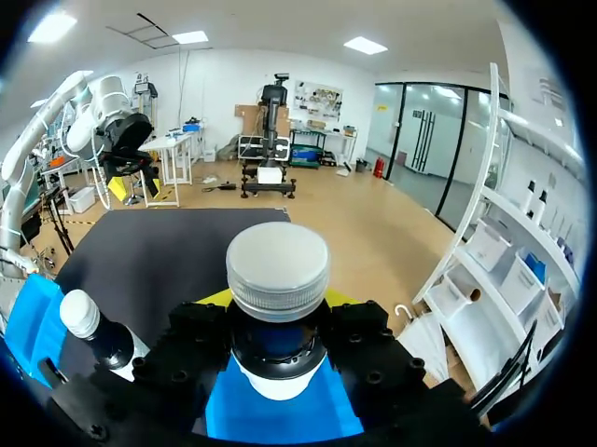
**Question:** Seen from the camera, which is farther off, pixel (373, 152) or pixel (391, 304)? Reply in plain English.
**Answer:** That would be pixel (373, 152).

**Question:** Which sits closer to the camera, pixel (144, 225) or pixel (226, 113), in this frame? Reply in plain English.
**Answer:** I'd say pixel (144, 225).

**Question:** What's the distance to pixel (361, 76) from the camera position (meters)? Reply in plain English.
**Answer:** It's about 3.51m away.

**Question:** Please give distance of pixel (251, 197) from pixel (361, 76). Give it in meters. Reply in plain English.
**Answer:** Roughly 3.92m.

